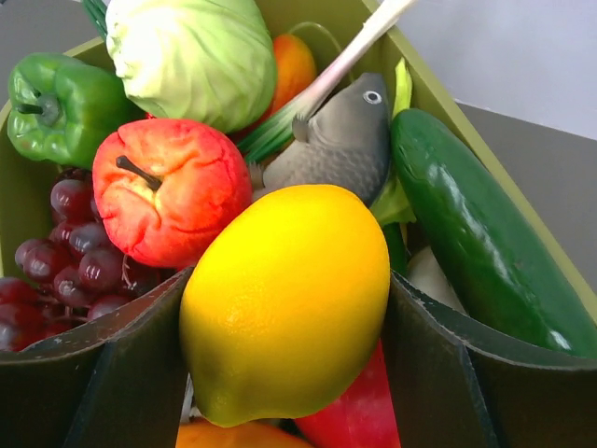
Operator: If the camera's view of one object were obstructed by the other after lining them up, which would be getting obstructed, the cucumber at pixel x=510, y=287 or the fruit at pixel x=284, y=296?
(A) the cucumber
(B) the fruit
Robot: (A)
Operator: Moving your eyes upward from the bottom of the picture, which do you hit first: the green pepper at pixel x=69, y=103 or the fruit at pixel x=284, y=296?
(A) the green pepper
(B) the fruit
Robot: (B)
Operator: To drag a cursor across this photo from the cucumber to the fruit at pixel x=284, y=296, which way would you move the mouse, right or left?
(A) right
(B) left
Robot: (B)
Operator: Compared with the fruit at pixel x=284, y=296, which side edge of the frame is the green pepper at pixel x=69, y=103 closer to, right or left?
(A) left
(B) right
Robot: (A)
Operator: To line up the gripper with the cucumber, which way, right or left, should the cucumber be moved in the camera's view?
(A) left
(B) right
Robot: (A)
Operator: After flipping this image so left swaps with right, is the green pepper at pixel x=69, y=103 on the right or left?
(A) left
(B) right
Robot: (B)
